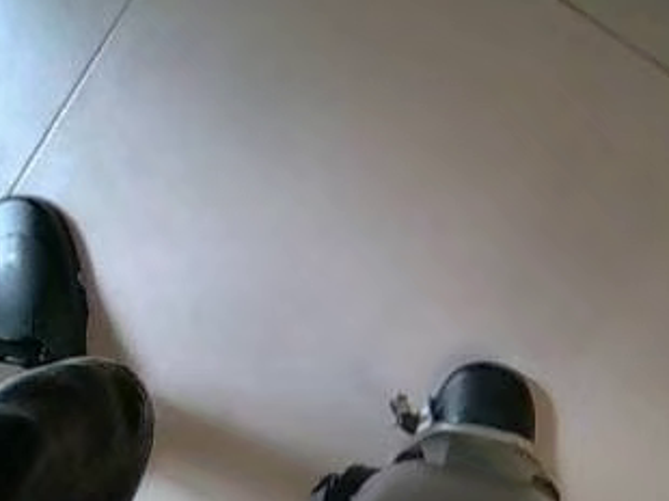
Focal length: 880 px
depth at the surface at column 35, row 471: 73 mm.
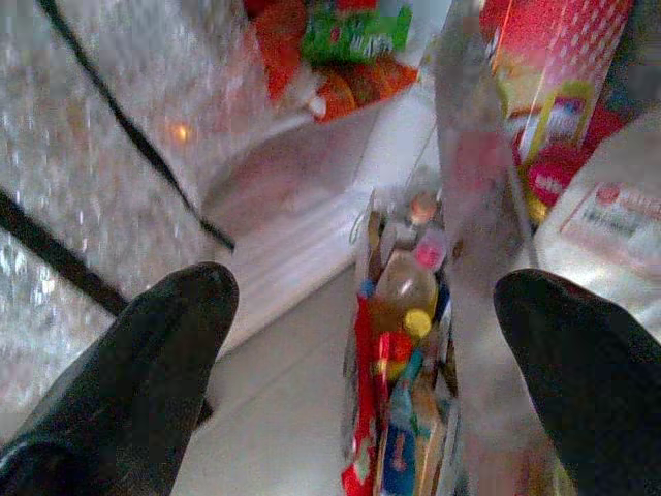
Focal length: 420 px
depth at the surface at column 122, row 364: 63 mm.
